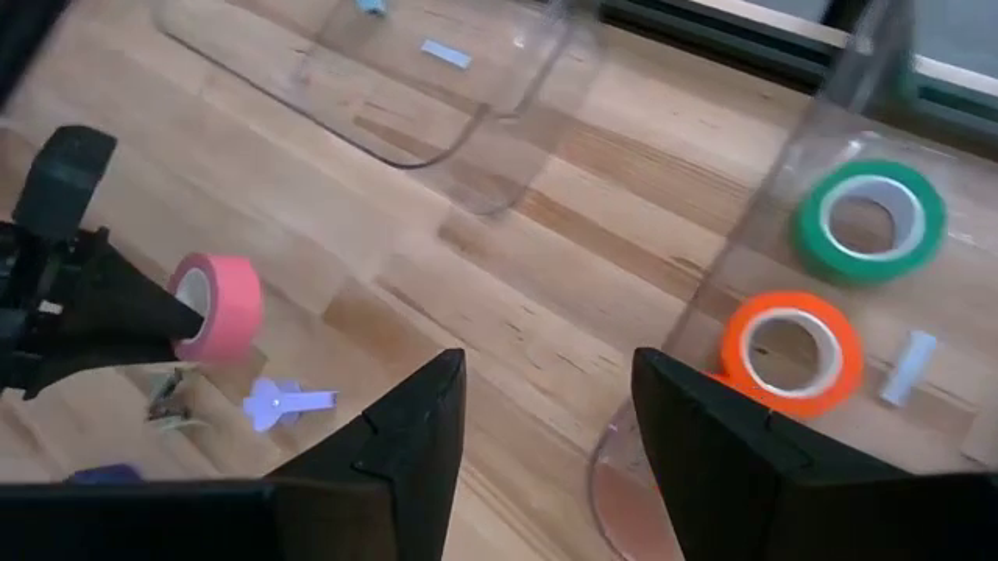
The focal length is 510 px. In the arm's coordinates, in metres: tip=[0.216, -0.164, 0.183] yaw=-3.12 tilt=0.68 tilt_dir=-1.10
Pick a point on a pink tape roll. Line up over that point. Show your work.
Pink tape roll: at (212, 281)
Going straight down, the gripper lands at: (639, 392)
Offset right in the picture ≈ -0.218 m
Offset up in the picture ≈ 0.058 m
Picture right, in the arm's axes = (cos(yaw), sin(yaw)) = (cos(-3.12), sin(-3.12)) = (-1.000, -0.022)
Picture up, in the arm's axes = (-sin(yaw), cos(yaw)) = (0.022, -1.000)
Move = offset right * picture right + offset up * picture up = -0.218 * (-1.000, -0.022) + 0.058 * (0.022, -1.000) = (0.219, -0.053) m
New position = tip + move = (0.216, -0.164) + (0.219, -0.053) = (0.435, -0.217) m
Length of the move = sqrt(0.219^2 + (-0.053)^2) = 0.225 m
Lined up to begin with (within 0.02 m)? 0.225 >= 0.02, so no
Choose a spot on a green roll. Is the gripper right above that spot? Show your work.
Green roll: at (881, 181)
Going straight down, the gripper lands at: (639, 392)
Offset right in the picture ≈ 0.124 m
Offset up in the picture ≈ 0.099 m
Picture right, in the arm's axes = (cos(yaw), sin(yaw)) = (cos(-3.12), sin(-3.12)) = (-1.000, -0.022)
Picture up, in the arm's axes = (-sin(yaw), cos(yaw)) = (0.022, -1.000)
Move = offset right * picture right + offset up * picture up = 0.124 * (-1.000, -0.022) + 0.099 * (0.022, -1.000) = (-0.122, -0.102) m
New position = tip + move = (0.216, -0.164) + (-0.122, -0.102) = (0.094, -0.266) m
Length of the move = sqrt((-0.122)^2 + (-0.102)^2) = 0.159 m
Lined up (within 0.02 m)? 0.159 >= 0.02, so no
